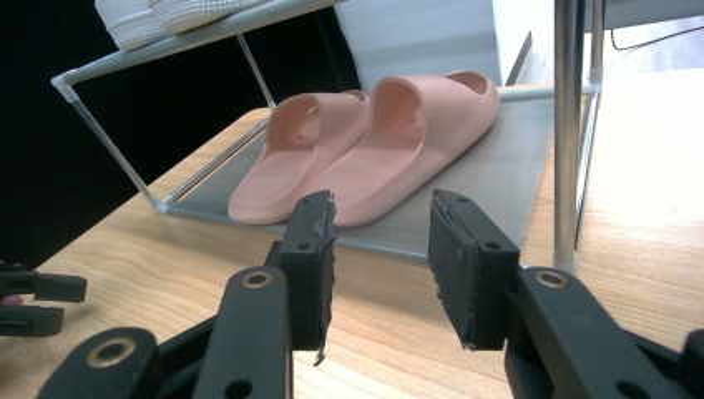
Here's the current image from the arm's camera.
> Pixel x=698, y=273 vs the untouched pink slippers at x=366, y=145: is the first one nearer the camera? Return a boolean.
True
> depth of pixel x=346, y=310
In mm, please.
258 mm.
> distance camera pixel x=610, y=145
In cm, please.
30.1 cm.
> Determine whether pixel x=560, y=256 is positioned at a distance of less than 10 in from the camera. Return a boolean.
True
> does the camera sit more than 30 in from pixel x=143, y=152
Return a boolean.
True
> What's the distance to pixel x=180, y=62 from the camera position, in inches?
49.7 in.
